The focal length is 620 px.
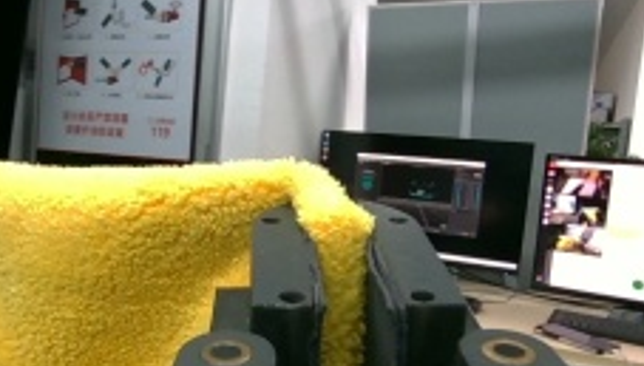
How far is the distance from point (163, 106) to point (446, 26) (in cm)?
94.2

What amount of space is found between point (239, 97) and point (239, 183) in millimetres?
1416

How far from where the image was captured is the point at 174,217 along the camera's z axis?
128mm

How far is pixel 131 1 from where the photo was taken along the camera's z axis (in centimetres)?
159.0

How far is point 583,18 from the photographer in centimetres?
181.1

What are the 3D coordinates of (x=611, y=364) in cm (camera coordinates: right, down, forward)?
(57.1, 36.2, 124.8)

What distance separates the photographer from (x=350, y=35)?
211.0cm

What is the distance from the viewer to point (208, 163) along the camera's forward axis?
60.46 inches

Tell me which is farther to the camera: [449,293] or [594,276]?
[594,276]

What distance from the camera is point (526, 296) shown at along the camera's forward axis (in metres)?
1.722

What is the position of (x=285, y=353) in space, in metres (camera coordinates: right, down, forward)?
(-0.005, 0.021, 0.074)

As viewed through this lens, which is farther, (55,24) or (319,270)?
(55,24)

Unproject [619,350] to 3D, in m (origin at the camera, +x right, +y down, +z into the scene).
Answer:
(0.613, 0.348, 1.304)

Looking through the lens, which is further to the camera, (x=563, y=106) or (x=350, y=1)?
(x=350, y=1)

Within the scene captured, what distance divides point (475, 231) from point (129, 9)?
110.6cm

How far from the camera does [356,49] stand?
2163mm

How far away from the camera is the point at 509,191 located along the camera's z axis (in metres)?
1.715

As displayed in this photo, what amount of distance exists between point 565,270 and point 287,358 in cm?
169.2

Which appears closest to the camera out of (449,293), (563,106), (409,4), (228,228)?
(449,293)

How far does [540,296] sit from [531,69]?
26.10 inches

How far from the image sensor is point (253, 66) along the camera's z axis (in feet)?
4.933

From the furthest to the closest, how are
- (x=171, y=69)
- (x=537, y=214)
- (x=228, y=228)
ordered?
(x=537, y=214), (x=171, y=69), (x=228, y=228)

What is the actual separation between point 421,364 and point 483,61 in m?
1.965
